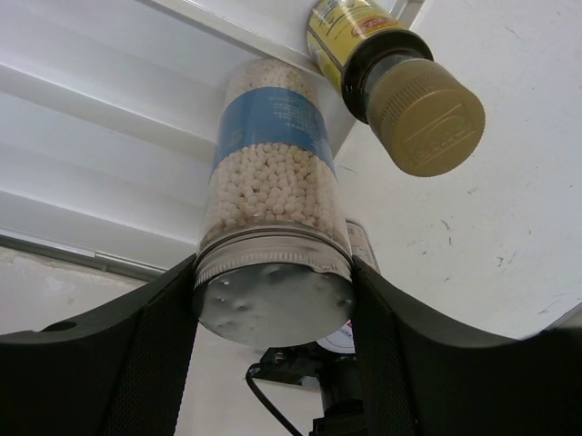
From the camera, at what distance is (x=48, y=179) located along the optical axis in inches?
10.53

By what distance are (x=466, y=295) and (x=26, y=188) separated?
1.407 ft

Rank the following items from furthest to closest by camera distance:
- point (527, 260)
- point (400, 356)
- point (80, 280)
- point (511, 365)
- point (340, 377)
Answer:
1. point (340, 377)
2. point (527, 260)
3. point (80, 280)
4. point (400, 356)
5. point (511, 365)

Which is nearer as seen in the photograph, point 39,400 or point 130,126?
point 39,400

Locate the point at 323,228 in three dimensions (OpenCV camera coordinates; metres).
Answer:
(0.011, 0.002, 0.122)

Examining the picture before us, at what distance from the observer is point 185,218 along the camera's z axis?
29.9 cm

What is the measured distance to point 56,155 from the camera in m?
0.256

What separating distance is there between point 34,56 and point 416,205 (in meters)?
0.296

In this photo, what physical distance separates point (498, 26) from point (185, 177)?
0.239 meters

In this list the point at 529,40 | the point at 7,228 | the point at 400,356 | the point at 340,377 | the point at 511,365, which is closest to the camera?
the point at 511,365

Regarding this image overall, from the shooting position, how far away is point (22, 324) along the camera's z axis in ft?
1.209

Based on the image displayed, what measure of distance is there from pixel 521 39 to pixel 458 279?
230 millimetres

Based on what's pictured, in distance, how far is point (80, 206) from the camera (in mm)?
284

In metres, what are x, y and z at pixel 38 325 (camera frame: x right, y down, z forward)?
(-0.266, 0.108, 0.371)

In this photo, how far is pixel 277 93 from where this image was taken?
181 mm

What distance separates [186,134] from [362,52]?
0.160 metres

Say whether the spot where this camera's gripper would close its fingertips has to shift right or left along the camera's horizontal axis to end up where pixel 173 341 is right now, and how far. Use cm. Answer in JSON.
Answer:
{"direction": "left", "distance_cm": 3.0}

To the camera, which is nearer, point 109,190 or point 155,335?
point 155,335

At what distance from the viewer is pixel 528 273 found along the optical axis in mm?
375

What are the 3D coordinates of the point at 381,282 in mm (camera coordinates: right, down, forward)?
(28, 19, 111)

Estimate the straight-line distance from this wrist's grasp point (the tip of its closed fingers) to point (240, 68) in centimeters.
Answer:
13.9

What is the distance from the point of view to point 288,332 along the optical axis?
0.132 m

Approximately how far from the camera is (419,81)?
0.321 feet

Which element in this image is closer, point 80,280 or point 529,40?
point 529,40

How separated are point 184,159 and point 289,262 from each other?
7.29 inches

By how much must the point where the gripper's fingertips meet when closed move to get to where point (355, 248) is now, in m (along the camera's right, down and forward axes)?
(0.057, 0.003, 0.135)

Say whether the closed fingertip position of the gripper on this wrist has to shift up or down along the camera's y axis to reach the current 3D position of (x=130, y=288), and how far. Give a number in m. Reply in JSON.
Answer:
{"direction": "down", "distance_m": 0.047}
